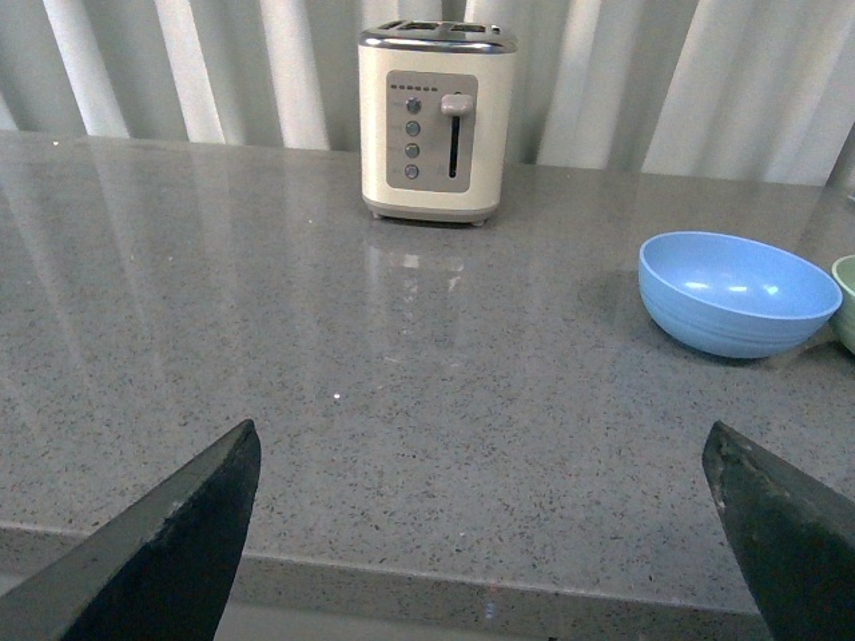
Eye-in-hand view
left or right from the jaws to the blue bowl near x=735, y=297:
Right
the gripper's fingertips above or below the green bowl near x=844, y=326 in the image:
Below
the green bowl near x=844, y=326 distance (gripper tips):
39.9 cm
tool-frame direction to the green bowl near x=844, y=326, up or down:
Down
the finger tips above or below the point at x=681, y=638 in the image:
Above
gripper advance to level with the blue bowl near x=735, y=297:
30.5 cm
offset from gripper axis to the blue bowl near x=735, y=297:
Right: 24.1 cm, down: 12.2 cm
